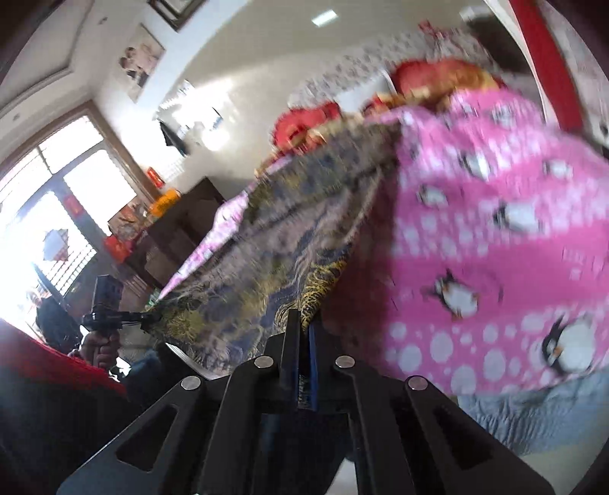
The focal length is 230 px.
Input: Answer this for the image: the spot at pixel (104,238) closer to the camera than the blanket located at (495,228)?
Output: no
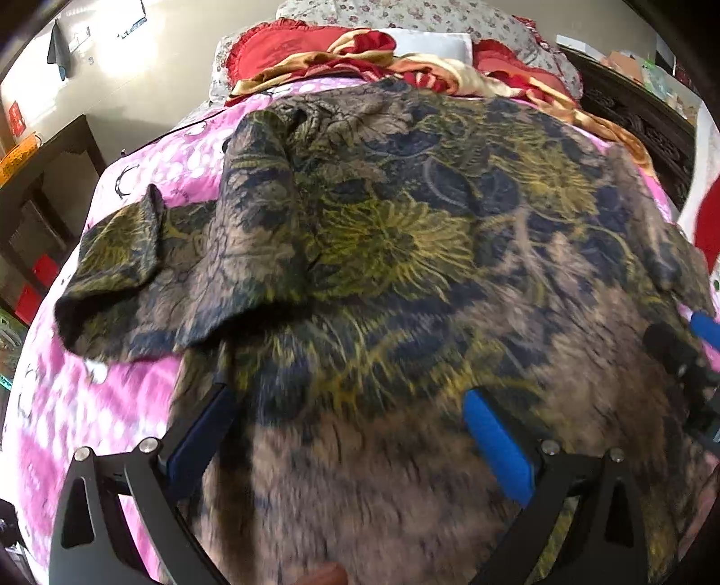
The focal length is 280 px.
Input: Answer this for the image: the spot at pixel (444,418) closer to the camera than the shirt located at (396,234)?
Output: yes
